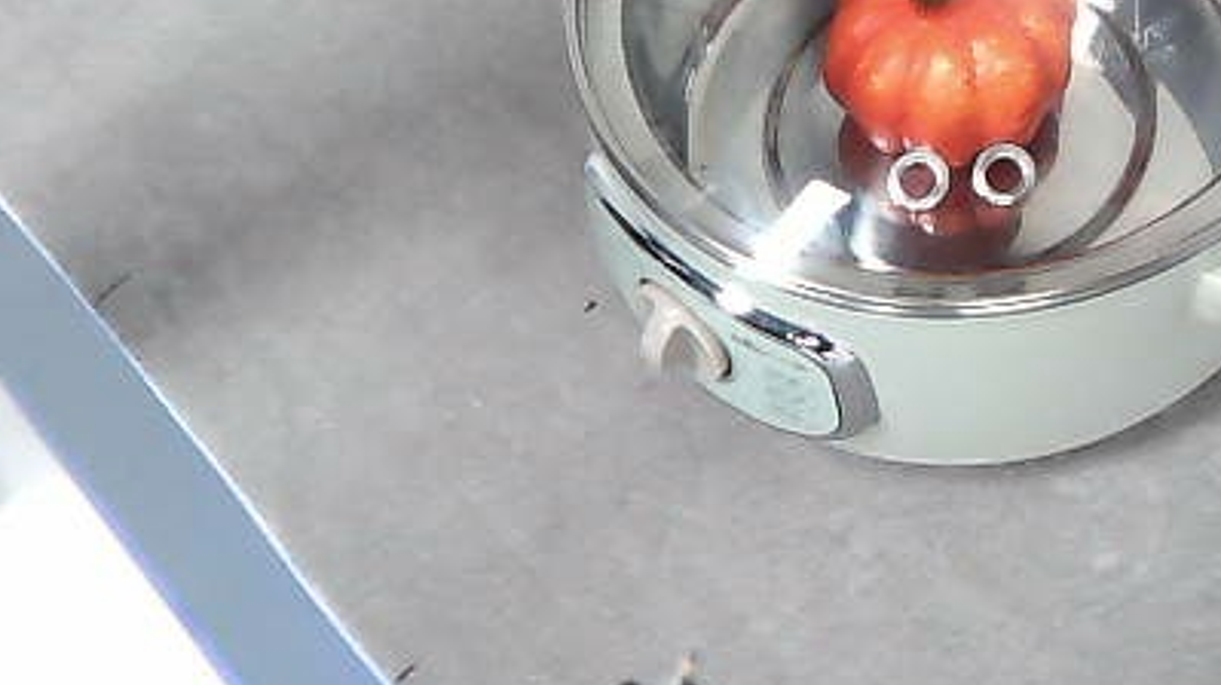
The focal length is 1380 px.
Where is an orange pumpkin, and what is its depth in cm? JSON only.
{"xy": [950, 65], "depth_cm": 42.4}
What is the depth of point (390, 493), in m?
0.532
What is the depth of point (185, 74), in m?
0.624
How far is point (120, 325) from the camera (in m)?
0.583
